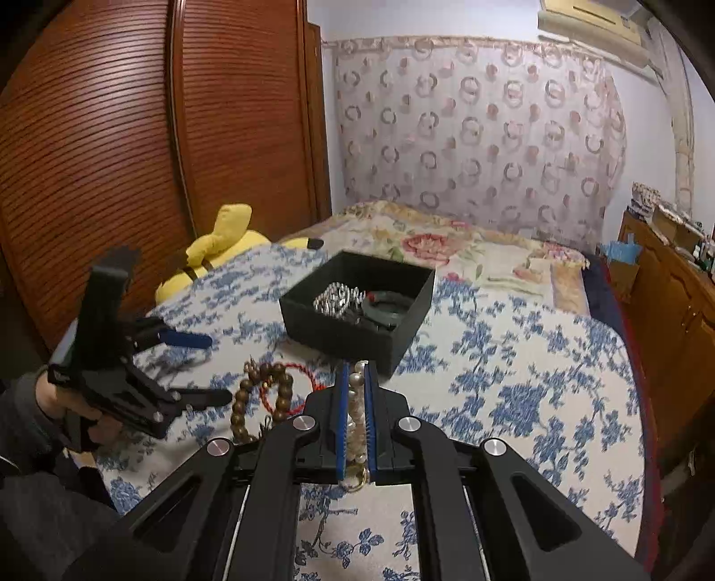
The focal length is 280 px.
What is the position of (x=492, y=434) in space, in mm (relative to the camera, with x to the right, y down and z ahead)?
(116, 112, 194)

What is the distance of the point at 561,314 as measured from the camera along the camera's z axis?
30.8cm

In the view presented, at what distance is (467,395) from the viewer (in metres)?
0.23

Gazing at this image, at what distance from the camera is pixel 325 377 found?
0.26 metres

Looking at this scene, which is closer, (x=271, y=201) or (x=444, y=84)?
(x=271, y=201)

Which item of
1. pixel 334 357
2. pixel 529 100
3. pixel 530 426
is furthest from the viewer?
pixel 529 100

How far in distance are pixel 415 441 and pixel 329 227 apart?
1.27m

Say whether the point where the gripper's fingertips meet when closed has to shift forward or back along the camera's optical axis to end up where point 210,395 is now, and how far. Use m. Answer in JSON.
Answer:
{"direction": "forward", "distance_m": 0.056}

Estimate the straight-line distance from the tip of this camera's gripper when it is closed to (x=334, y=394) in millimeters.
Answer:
31

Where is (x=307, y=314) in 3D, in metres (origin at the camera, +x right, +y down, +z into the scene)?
(-0.048, 0.012, 0.266)

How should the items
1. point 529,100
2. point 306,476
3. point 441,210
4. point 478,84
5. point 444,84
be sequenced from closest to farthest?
point 306,476
point 529,100
point 478,84
point 444,84
point 441,210

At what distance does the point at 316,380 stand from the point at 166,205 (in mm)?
895

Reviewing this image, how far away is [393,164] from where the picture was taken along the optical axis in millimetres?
2014

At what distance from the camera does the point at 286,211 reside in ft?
4.19

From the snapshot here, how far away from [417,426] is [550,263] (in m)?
1.27

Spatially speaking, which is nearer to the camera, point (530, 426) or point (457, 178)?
point (530, 426)

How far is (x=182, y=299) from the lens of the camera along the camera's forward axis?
397mm

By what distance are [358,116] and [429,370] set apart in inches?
90.01

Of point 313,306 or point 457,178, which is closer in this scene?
point 313,306

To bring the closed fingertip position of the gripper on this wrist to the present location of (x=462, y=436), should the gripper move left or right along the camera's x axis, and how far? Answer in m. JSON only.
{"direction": "right", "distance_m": 0.087}

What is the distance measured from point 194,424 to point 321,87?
233.4cm

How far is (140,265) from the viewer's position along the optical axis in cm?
71.9

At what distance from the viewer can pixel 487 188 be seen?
5.788 feet

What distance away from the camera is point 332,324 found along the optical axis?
0.831ft

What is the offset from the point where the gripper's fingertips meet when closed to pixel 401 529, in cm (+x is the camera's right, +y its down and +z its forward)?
(3.0, 12.1, 1.1)

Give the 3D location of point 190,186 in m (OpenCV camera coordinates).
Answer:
(-0.582, -0.403, 0.777)

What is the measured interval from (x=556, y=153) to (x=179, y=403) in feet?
7.30
